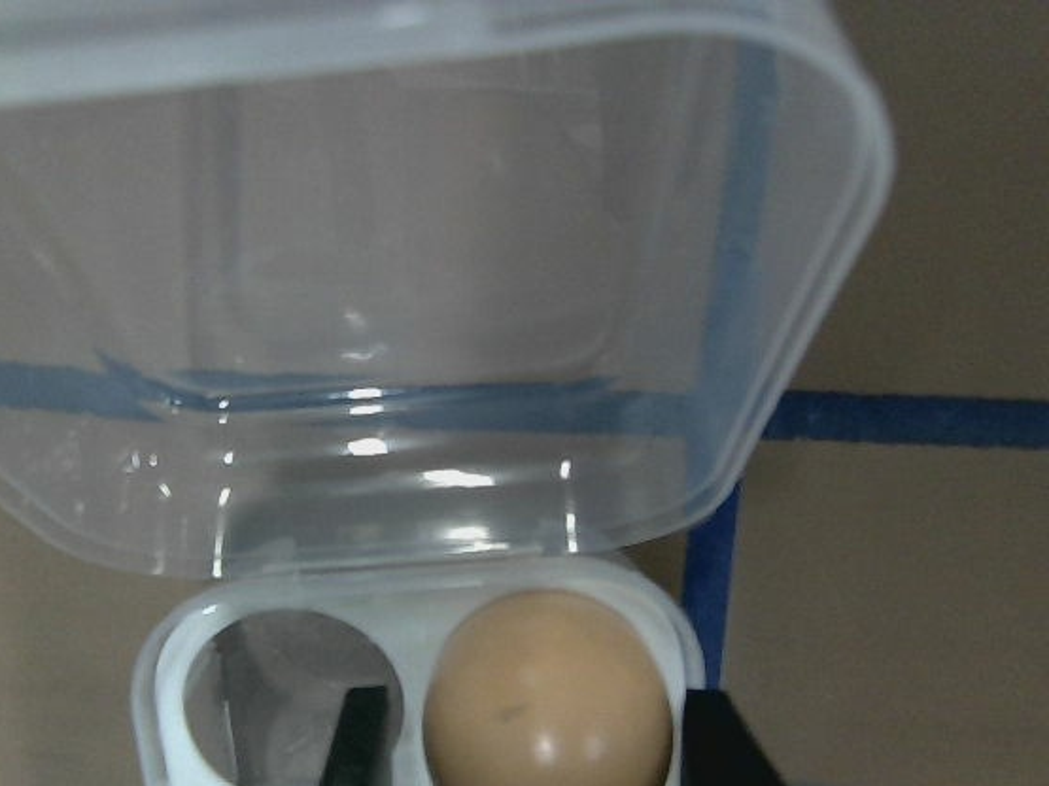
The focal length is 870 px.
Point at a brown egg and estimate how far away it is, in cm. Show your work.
Pixel: (547, 713)
Opposite edges: (424, 732), (670, 732)
Apparent size = 670 − 424 = 246 px
Physical size ≈ 3.8 cm
Distance from the camera = focal length × physical size / apparent size = 870 × 3.8 / 246 = 13.4 cm
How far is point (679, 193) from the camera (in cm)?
17.1
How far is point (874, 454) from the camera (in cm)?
18.0
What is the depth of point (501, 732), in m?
0.129
